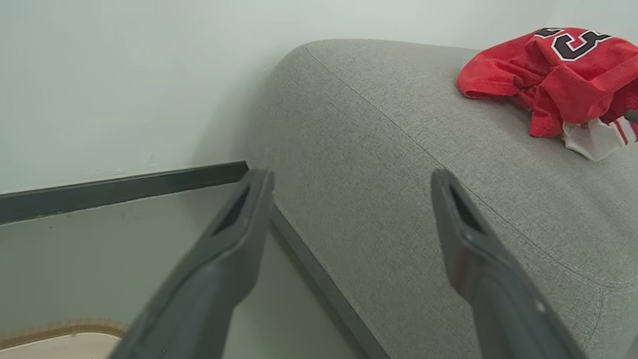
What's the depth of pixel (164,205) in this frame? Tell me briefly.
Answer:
Looks like 682 mm.
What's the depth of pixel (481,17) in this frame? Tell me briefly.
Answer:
Looks like 860 mm.
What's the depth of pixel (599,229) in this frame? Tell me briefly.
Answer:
Looks like 368 mm.
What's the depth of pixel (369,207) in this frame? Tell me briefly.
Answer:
Looks like 456 mm.
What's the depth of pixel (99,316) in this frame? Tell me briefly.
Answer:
Looks like 509 mm.
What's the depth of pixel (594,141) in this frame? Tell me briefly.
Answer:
Looks like 437 mm.
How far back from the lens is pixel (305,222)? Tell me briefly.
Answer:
Around 550 mm.
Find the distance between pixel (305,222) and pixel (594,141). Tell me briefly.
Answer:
Around 375 mm.
